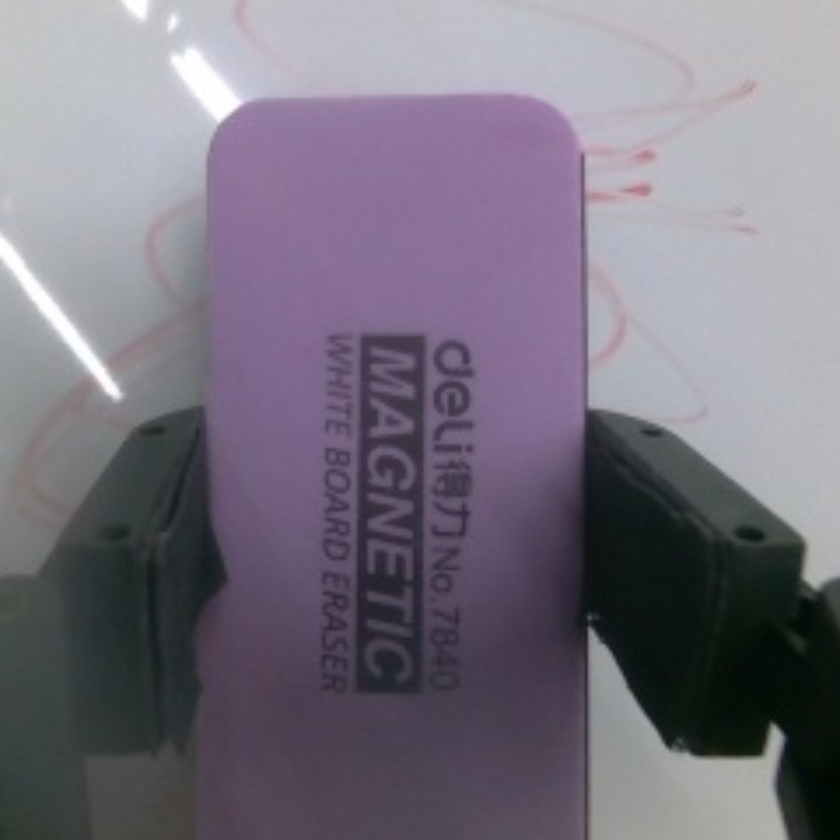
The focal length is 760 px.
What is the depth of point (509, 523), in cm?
8.5
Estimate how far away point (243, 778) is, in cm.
8.6
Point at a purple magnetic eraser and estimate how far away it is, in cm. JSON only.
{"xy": [390, 638], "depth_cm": 8.6}
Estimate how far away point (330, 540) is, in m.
0.086
